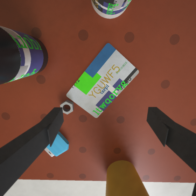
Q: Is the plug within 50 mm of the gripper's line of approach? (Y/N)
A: N
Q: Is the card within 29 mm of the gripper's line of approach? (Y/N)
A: Y
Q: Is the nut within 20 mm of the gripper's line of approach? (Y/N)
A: N
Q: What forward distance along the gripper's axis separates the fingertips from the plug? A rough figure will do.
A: Estimated 55 mm.
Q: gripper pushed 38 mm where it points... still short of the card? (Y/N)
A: Y
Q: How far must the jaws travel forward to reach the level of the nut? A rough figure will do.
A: 63 mm more.
